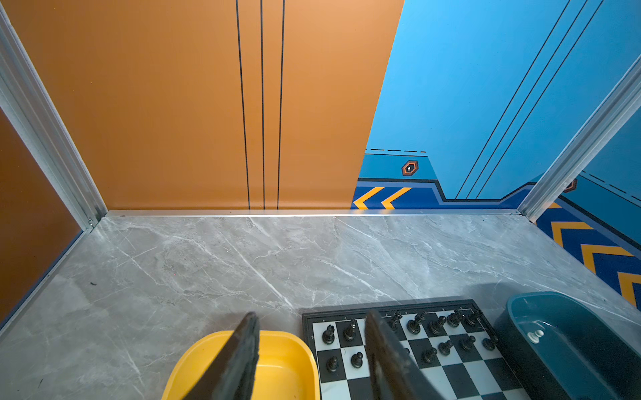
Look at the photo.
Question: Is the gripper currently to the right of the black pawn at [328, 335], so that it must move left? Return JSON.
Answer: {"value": false}

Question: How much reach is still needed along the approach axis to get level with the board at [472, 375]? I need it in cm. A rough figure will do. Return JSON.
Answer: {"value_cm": 11}

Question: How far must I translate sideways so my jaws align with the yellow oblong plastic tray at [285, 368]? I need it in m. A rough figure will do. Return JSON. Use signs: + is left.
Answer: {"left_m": 0.03}

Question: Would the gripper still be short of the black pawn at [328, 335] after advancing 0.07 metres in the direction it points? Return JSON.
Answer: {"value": true}

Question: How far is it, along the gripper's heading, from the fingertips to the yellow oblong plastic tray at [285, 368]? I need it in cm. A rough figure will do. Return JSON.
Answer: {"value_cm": 11}

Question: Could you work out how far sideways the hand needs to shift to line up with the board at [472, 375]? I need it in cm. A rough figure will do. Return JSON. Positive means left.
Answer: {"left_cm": -23}

